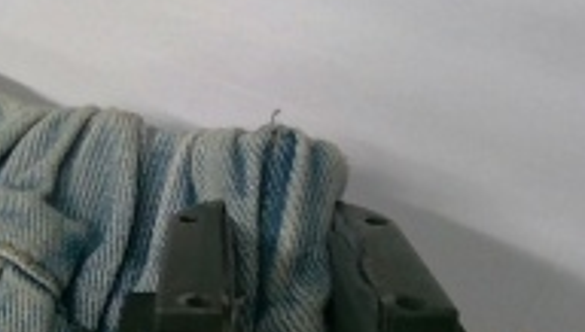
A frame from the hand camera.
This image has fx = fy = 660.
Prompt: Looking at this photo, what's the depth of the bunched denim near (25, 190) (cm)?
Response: 12.8 cm

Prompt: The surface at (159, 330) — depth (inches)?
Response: 2.8 in

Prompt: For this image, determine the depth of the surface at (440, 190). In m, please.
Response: 0.130 m

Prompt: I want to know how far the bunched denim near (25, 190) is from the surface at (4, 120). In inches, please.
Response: 1.4 in

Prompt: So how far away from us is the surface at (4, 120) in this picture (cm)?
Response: 15.5 cm

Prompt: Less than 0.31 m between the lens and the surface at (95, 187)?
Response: yes

